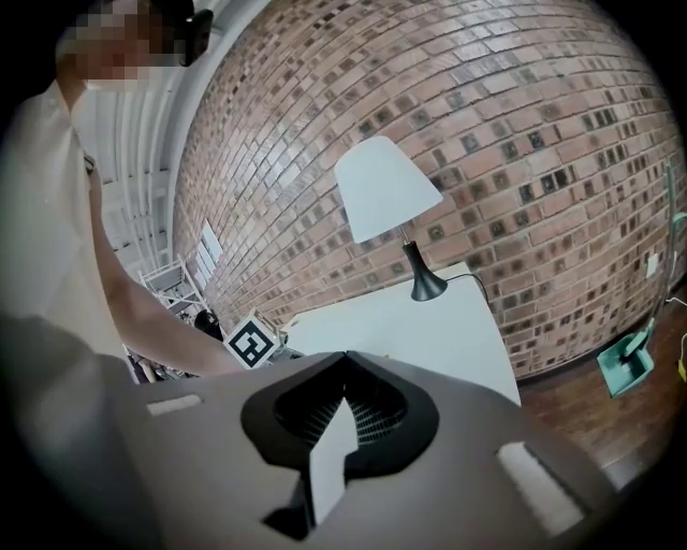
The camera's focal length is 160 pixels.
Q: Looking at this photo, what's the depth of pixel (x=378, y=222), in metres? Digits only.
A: 0.272
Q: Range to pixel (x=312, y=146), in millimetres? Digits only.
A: 459
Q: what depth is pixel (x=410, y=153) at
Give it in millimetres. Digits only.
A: 361
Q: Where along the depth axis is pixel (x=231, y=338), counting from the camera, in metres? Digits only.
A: 0.198
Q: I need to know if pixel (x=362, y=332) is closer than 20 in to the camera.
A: yep
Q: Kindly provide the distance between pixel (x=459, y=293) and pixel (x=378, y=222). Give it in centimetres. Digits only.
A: 23.4
